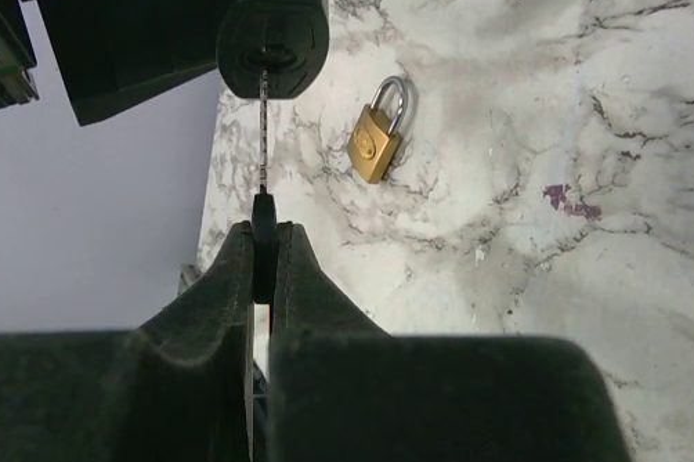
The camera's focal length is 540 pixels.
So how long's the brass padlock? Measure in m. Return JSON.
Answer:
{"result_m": 0.057}
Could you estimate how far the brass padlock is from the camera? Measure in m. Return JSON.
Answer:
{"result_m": 0.301}
